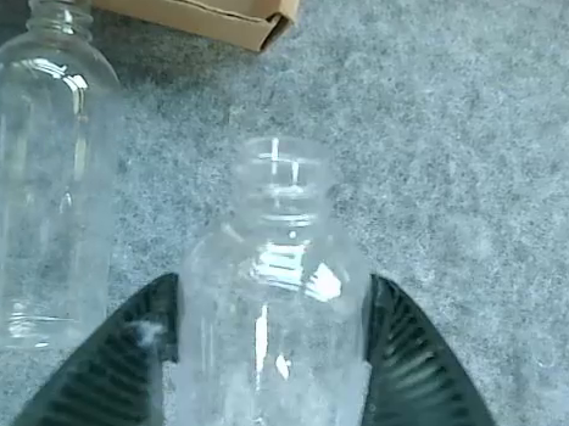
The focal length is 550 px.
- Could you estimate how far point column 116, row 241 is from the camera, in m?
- It's about 0.197 metres away.
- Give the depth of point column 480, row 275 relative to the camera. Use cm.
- The camera is 22.7 centimetres from point column 480, row 275.
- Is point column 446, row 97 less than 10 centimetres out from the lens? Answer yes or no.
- no
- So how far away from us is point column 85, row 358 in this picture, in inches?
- Close to 3.8 inches.
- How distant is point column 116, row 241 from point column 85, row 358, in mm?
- 106 millimetres or so.
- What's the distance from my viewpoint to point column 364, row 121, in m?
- The depth is 0.215 metres.
